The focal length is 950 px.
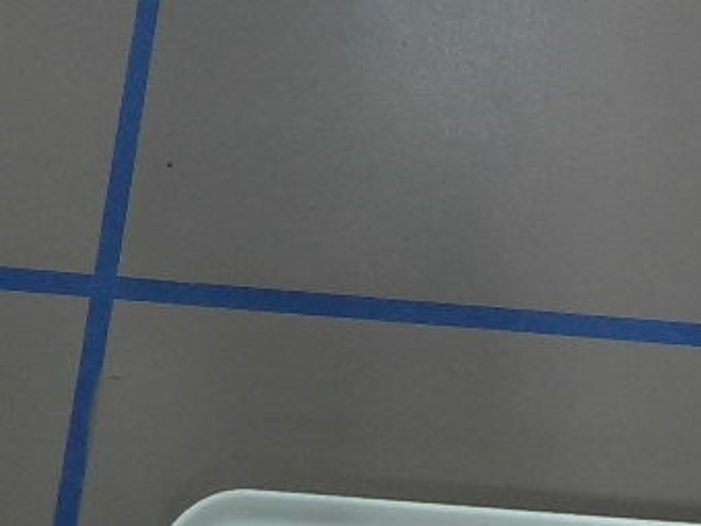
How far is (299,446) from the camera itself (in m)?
0.398

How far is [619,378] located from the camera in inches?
15.87

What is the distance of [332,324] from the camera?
409mm

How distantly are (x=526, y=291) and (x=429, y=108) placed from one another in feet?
0.308

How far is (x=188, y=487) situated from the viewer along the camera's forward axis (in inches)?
15.54

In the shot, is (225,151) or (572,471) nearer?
(572,471)

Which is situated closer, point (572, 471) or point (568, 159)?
point (572, 471)

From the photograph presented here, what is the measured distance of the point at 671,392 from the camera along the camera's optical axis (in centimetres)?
40.1

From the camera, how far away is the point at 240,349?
40.7 cm

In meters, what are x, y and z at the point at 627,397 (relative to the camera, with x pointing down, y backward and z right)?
(0.057, -0.401, 0.118)

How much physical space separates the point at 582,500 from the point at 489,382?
0.062 metres

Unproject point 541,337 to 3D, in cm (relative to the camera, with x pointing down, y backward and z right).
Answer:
(3.2, -40.7, 8.2)

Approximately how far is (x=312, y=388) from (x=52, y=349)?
4.40 inches

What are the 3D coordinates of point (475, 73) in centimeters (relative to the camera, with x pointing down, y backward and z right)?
(-8.6, -43.4, 5.7)

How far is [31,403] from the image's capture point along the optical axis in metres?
0.403

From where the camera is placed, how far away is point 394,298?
41.2 centimetres

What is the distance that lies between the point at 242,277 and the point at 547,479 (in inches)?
6.12

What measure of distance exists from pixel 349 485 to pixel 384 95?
0.173 m

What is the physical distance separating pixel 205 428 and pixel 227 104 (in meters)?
0.144

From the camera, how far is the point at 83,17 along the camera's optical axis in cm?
44.1
